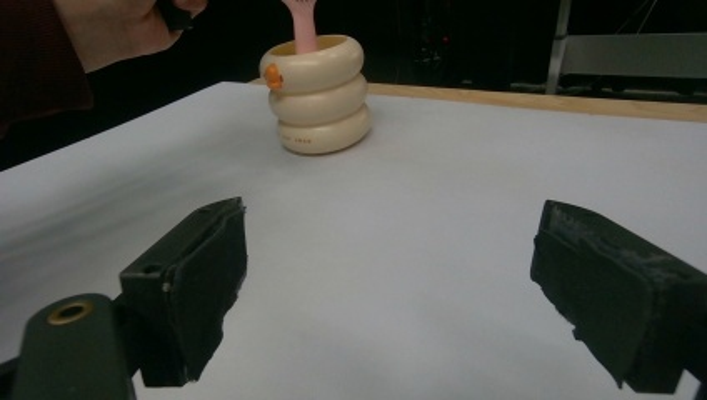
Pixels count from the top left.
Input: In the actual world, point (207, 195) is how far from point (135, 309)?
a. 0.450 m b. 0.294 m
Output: b
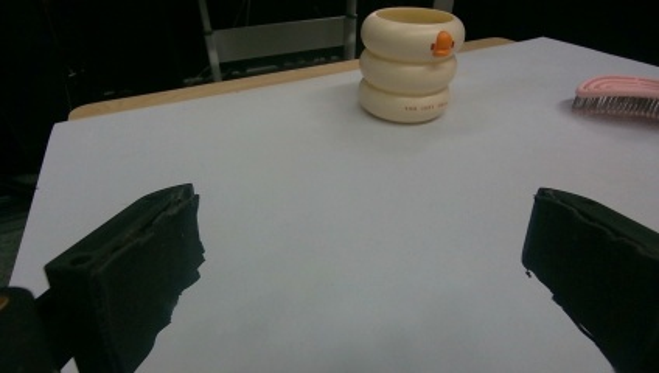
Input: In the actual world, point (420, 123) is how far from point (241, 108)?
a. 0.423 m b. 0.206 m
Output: b
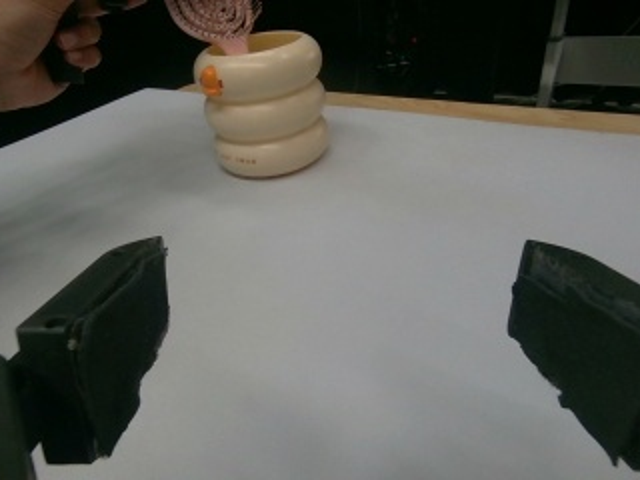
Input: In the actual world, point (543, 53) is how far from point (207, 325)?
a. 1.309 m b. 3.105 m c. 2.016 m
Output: c
